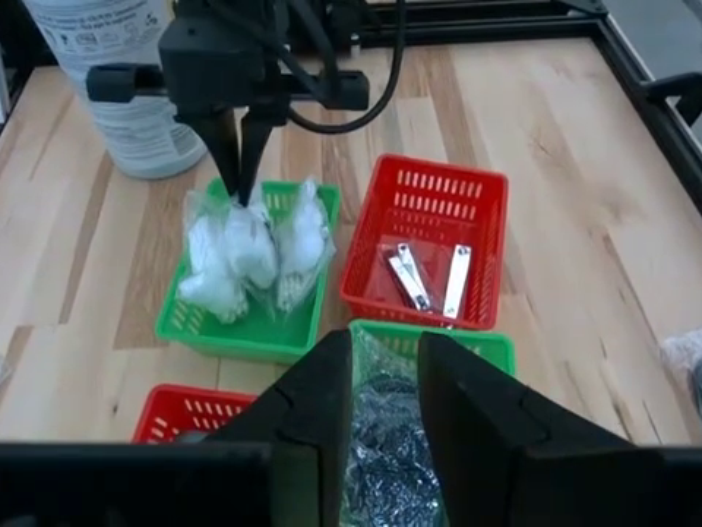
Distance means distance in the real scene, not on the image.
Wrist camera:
range the spot at 192,343 to the spot at 442,412: 0.280 meters
measured distance the spot at 587,333 to the spot at 161,220: 0.395 meters
estimated depth of the spot at 508,473: 0.061 meters
front-most of the spot at 192,343, the spot at 587,333: the spot at 192,343
